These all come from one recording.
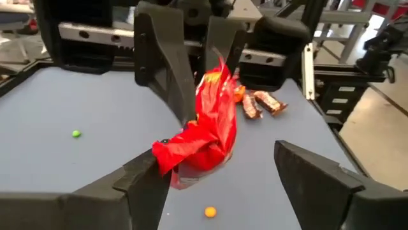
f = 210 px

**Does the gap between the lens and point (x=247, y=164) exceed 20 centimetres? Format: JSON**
{"estimate": true}

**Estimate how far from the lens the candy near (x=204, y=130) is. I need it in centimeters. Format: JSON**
{"estimate_cm": 9.0}

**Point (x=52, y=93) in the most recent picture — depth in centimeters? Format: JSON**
{"estimate_cm": 48.1}

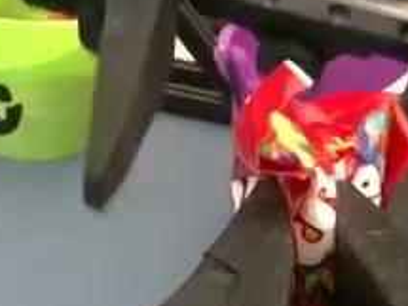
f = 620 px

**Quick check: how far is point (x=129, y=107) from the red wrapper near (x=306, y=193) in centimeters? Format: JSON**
{"estimate_cm": 5.1}

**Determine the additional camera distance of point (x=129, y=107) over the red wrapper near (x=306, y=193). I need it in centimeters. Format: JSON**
{"estimate_cm": 3.8}

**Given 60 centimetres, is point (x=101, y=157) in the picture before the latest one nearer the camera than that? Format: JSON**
{"estimate": true}

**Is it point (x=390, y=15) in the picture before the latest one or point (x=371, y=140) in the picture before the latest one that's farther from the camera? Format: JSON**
{"estimate": "point (x=390, y=15) in the picture before the latest one"}

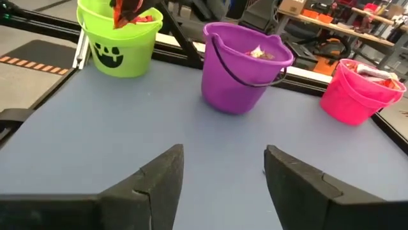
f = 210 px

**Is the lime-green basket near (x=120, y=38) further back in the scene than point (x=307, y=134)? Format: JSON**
{"estimate": false}

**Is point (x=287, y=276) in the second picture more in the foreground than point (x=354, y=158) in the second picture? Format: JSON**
{"estimate": true}

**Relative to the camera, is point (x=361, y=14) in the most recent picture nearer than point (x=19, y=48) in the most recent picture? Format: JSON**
{"estimate": false}

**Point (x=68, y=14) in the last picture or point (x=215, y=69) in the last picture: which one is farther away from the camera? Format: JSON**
{"estimate": "point (x=68, y=14) in the last picture"}

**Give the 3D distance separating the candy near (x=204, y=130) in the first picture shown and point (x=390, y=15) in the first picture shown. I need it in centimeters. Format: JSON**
{"estimate_cm": 445.0}

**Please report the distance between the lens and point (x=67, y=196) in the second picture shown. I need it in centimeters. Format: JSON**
{"estimate_cm": 43.2}

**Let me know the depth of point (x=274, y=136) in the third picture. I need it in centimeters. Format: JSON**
{"estimate_cm": 39.3}

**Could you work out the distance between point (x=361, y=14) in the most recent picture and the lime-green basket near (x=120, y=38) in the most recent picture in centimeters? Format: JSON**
{"estimate_cm": 408.6}

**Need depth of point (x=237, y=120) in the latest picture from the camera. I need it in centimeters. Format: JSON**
{"estimate_cm": 40.0}

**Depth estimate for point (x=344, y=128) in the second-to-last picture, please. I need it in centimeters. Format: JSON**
{"estimate_cm": 10.2}

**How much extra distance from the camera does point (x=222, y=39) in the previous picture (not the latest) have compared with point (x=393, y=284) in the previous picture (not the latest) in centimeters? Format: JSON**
{"estimate_cm": 28.1}

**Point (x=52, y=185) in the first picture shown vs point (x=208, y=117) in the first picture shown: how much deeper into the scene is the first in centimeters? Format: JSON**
{"estimate_cm": 20.5}

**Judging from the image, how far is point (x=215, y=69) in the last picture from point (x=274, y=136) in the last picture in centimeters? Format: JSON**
{"estimate_cm": 16.9}

